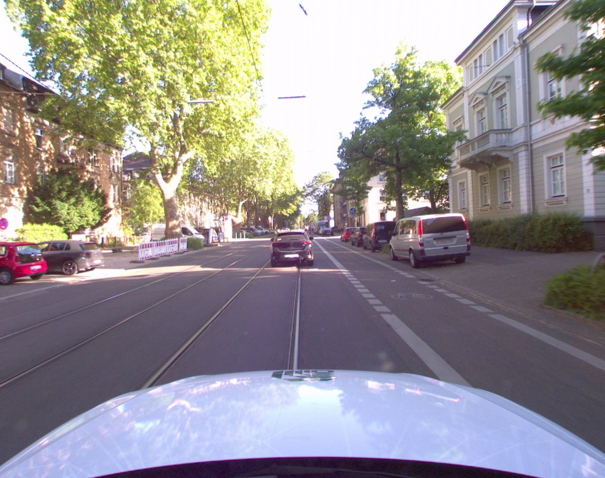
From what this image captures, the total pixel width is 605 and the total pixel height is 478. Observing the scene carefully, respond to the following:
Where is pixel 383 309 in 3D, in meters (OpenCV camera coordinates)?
(1.47, 1.27, 7.02)

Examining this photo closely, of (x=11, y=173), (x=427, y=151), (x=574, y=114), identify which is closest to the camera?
(x=574, y=114)

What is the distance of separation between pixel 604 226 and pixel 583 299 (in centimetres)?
1029

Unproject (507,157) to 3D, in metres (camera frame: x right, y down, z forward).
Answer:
(10.44, -4.14, 19.43)

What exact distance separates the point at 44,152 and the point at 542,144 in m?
37.3

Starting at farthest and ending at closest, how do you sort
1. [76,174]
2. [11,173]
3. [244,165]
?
1. [244,165]
2. [76,174]
3. [11,173]

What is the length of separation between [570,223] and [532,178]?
422cm

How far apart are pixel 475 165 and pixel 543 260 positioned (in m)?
11.4

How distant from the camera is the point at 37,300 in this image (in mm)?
9466

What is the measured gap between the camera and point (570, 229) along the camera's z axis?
14.1 metres

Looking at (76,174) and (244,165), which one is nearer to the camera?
(76,174)

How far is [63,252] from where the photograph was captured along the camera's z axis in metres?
16.1

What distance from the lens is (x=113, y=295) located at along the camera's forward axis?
30.4ft

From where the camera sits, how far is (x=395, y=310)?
275 inches

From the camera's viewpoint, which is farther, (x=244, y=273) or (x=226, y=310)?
(x=244, y=273)

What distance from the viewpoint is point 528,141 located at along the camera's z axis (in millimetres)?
17726

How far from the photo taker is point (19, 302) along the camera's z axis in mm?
9502

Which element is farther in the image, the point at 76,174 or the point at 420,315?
the point at 76,174

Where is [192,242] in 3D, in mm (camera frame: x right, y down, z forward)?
(-9215, 263, 31669)

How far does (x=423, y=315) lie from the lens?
21.5ft

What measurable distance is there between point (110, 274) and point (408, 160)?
15417mm

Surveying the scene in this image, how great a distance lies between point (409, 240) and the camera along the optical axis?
563 inches

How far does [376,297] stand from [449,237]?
6.21 meters
